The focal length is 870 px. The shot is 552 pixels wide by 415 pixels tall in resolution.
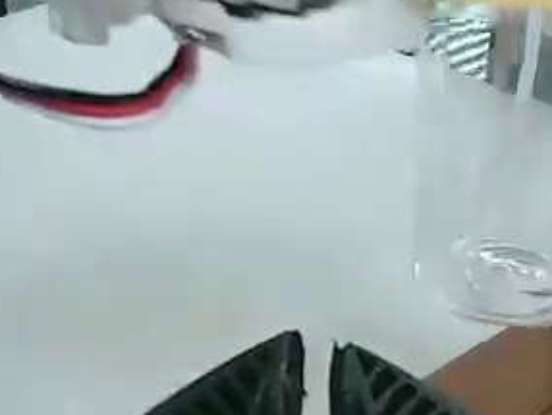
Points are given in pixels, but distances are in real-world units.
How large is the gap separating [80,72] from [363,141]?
225 millimetres

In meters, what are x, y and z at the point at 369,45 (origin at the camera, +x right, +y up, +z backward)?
(0.012, 0.021, -0.110)

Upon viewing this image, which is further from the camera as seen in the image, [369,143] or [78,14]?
[369,143]

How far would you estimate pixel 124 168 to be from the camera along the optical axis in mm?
494

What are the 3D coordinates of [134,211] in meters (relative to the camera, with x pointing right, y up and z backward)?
(-0.072, -0.002, -0.452)

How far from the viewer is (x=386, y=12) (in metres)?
0.108

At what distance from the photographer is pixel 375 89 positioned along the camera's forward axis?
59.9 cm

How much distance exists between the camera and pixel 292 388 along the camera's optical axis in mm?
131

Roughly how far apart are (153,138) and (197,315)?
0.184 meters

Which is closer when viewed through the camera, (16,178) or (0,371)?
(0,371)

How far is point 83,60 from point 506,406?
0.450 metres

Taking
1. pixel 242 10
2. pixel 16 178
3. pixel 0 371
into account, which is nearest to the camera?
pixel 242 10

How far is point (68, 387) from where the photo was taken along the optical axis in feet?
1.116

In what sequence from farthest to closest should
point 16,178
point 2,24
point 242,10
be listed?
1. point 2,24
2. point 16,178
3. point 242,10

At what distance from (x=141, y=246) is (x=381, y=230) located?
0.381 ft

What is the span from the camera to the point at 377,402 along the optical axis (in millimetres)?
118

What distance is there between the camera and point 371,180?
478 mm

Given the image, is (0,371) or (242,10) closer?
(242,10)

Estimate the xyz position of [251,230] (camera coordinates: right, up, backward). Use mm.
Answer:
(-12, -11, -433)

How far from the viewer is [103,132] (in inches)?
21.28

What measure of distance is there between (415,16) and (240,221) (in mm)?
333

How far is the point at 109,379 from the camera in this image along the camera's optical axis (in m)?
0.343

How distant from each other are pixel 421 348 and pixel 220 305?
8.9cm
